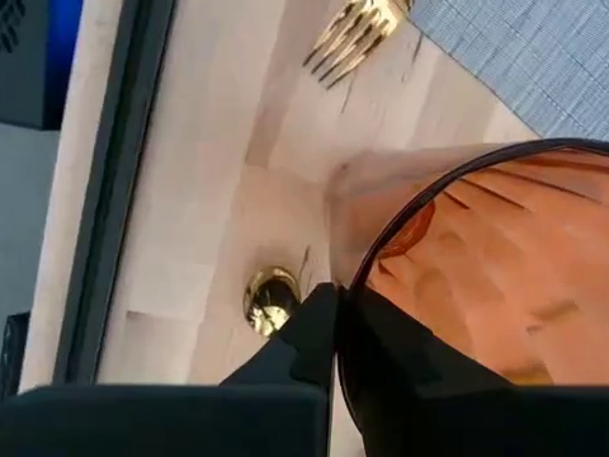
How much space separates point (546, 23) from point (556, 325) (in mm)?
187

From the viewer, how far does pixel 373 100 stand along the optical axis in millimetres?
227

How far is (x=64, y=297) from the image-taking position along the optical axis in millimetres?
222

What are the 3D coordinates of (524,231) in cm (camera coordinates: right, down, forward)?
(7.1, 0.1, 13.2)

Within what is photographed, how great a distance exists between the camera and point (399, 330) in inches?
2.97

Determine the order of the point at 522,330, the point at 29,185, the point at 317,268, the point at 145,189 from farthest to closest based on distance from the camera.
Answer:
the point at 29,185, the point at 317,268, the point at 145,189, the point at 522,330

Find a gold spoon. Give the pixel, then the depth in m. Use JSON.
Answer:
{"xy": [269, 302], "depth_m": 0.234}

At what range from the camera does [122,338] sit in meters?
0.243

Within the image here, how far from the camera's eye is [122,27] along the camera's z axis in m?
0.193

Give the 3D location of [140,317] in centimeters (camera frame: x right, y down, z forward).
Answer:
(-9.7, 5.3, 24.1)

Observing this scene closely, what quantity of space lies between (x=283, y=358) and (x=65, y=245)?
195mm

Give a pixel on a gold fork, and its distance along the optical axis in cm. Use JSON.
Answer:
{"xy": [354, 31], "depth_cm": 20.4}

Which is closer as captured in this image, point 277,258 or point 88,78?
point 88,78

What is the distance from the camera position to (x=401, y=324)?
78 millimetres

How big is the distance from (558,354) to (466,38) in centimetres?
17.6

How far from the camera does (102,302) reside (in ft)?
0.752

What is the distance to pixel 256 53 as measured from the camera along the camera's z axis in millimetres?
214

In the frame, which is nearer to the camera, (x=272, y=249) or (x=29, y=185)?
(x=272, y=249)
